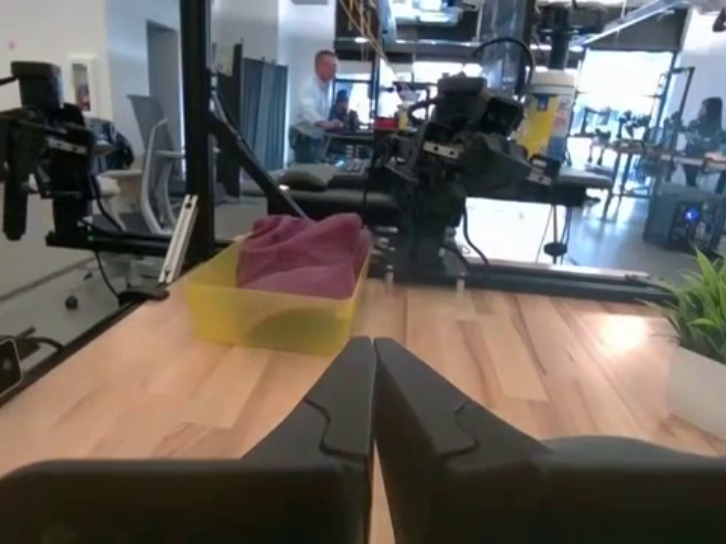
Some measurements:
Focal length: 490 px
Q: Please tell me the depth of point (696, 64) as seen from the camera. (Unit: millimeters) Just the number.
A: 4256
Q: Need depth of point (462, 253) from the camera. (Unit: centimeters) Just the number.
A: 80.2
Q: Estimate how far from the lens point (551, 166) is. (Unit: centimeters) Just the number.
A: 61.6
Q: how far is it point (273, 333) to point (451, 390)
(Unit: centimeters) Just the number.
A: 45.2
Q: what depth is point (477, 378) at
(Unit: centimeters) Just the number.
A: 49.8
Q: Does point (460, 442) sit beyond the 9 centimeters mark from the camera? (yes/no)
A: No.
